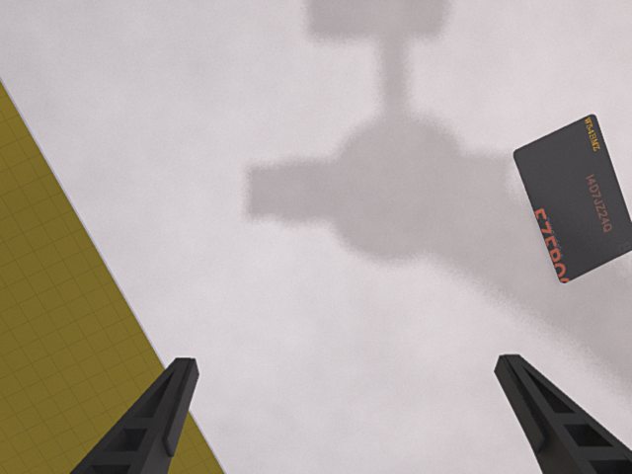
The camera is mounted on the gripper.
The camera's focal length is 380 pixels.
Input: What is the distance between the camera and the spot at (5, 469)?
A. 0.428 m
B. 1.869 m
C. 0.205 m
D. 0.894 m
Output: D
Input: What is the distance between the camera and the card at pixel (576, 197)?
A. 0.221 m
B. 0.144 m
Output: A
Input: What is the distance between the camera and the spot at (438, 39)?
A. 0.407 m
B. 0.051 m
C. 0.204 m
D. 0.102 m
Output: C
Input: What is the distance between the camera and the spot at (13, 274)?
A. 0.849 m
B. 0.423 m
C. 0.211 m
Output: A
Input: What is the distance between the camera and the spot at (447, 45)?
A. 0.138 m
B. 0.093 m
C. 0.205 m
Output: C
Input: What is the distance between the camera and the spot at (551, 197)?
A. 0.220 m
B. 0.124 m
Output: A
